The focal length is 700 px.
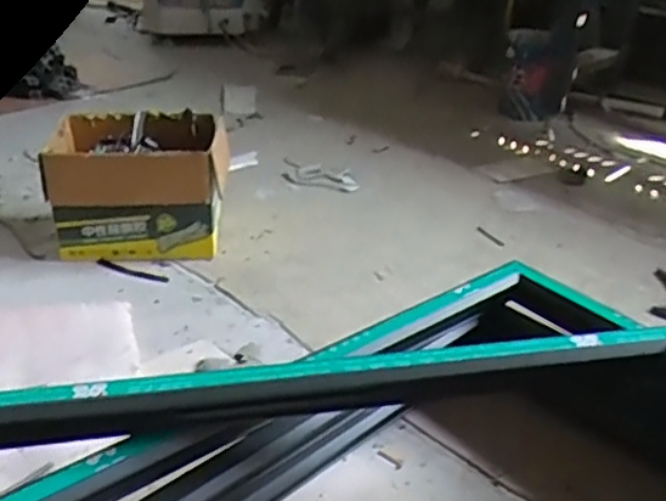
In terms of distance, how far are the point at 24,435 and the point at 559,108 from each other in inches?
79.16

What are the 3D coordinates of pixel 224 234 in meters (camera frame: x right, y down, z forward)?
(-0.251, -0.038, 1.624)

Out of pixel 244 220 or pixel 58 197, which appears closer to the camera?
pixel 58 197

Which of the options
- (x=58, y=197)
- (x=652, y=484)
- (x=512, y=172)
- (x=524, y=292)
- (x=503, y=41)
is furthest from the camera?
(x=503, y=41)

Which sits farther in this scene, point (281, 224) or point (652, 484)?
point (281, 224)

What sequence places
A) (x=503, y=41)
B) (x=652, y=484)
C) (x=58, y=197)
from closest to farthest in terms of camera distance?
(x=652, y=484), (x=58, y=197), (x=503, y=41)

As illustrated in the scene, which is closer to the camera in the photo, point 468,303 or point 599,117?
point 468,303

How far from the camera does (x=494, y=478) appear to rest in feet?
3.274

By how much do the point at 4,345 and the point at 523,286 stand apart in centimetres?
84.5

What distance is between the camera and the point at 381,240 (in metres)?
1.556

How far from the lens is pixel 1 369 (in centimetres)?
113.6

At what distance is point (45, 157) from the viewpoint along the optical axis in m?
1.343

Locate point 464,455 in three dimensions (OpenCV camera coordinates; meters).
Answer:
(0.194, 0.301, 1.035)

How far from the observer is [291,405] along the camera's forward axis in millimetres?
781

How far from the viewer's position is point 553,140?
2.291 m

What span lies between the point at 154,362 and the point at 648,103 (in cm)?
191.0

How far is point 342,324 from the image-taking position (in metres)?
1.336

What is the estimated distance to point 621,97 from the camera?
241.6 cm

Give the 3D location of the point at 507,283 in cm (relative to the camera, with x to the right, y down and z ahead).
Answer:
(26.7, 5.1, 107.6)

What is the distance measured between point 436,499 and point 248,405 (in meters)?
0.353

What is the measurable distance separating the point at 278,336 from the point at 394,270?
1.110 feet

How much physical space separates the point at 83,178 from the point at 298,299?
478mm

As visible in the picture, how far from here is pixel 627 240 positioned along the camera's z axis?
5.616ft
